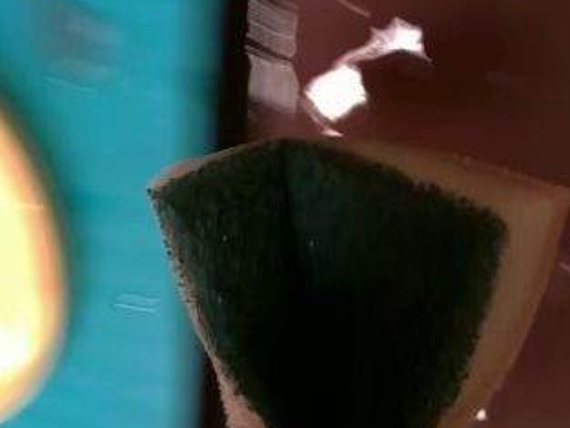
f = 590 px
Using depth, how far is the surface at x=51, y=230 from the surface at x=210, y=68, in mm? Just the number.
88
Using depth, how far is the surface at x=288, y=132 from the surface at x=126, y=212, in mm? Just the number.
67
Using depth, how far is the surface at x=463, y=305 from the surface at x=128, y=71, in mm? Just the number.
153
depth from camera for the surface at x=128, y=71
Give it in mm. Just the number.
198
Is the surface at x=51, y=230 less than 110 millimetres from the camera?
Nope.
